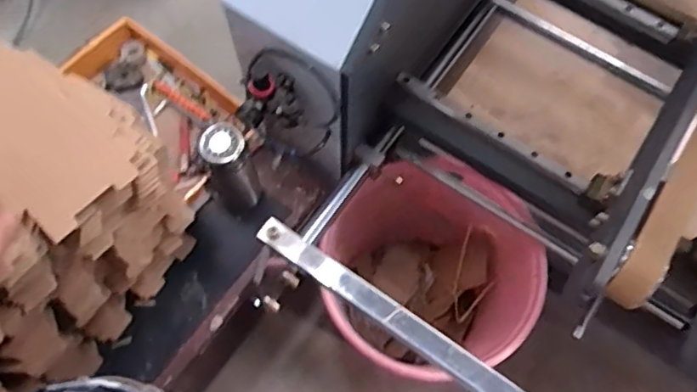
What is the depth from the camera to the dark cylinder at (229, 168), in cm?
98.0
